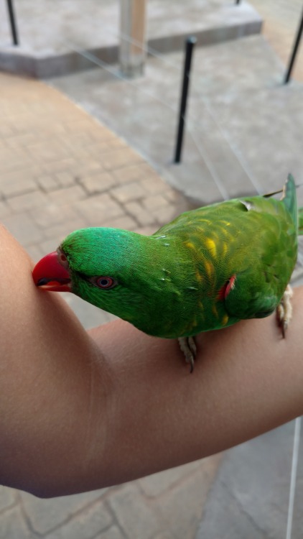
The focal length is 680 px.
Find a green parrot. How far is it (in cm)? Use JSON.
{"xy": [186, 267], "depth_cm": 39.4}
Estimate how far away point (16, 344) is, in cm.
32.7
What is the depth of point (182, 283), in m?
0.391
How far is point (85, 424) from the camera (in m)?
0.358
